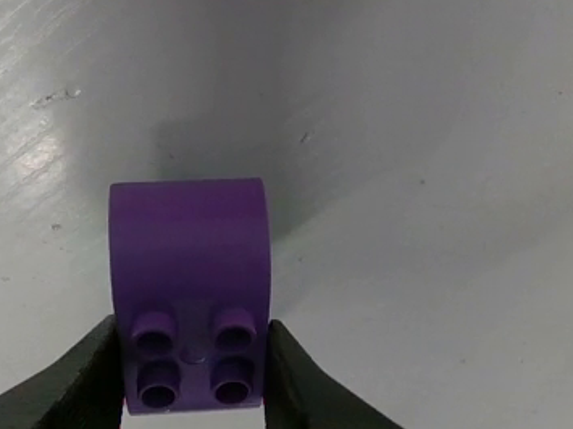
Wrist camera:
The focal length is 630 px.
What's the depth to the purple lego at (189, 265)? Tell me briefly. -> Its depth is about 4.8 inches.
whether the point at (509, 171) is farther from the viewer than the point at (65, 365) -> yes
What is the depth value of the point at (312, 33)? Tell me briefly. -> Maybe 5.4 inches.
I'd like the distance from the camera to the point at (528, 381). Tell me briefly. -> 8.6 inches.
